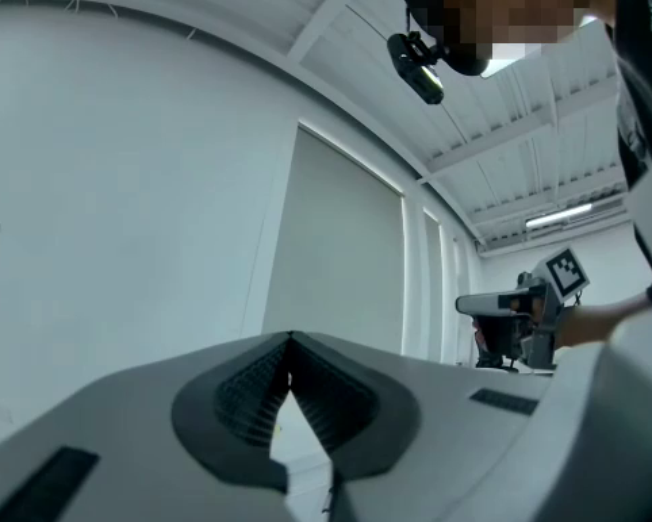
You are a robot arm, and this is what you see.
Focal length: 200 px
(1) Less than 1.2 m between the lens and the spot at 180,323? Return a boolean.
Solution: True
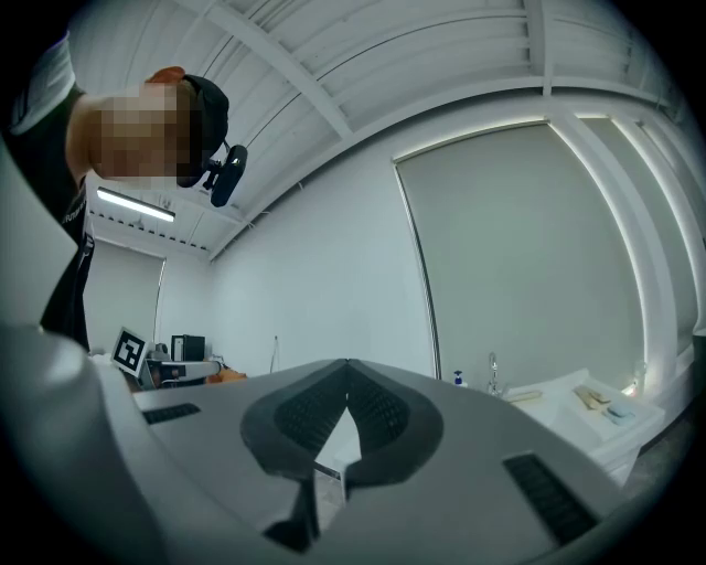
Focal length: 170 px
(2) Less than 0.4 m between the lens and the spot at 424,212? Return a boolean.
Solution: False
